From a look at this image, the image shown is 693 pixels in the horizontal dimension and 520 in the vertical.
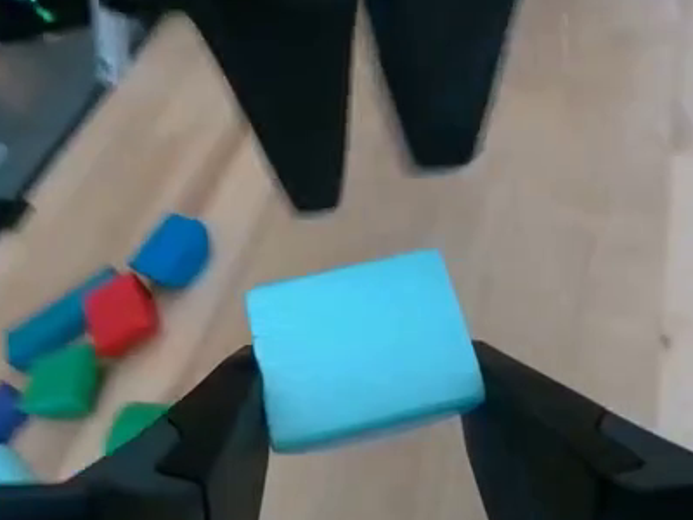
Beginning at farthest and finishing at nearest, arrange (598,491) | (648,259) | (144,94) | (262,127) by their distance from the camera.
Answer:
(144,94), (648,259), (262,127), (598,491)

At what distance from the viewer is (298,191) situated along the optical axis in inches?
5.03

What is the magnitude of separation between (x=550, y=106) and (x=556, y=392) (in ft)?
0.800

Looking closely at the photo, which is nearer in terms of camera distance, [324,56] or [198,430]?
[198,430]

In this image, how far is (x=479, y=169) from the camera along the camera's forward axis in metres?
0.285

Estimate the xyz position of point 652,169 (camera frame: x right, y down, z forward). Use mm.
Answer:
(132, -39, 253)

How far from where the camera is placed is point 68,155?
0.429 meters

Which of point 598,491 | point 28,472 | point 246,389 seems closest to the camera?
point 598,491

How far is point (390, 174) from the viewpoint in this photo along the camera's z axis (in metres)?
0.302

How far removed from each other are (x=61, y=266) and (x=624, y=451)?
1.152ft

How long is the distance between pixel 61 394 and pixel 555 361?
216mm

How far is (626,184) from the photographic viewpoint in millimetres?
252

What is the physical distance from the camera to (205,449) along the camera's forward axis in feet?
0.214

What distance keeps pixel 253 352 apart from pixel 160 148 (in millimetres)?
330

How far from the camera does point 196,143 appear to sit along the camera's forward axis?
381 mm

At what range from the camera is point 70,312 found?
29.3cm

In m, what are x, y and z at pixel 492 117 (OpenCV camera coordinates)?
(0.077, -0.076, 0.305)

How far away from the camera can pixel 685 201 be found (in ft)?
0.779

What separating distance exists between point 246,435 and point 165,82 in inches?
16.74

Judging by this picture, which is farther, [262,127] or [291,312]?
[262,127]

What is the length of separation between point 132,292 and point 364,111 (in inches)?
6.75

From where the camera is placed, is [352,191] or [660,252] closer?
[660,252]

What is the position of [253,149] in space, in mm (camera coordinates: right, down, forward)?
(-60, -70, 354)
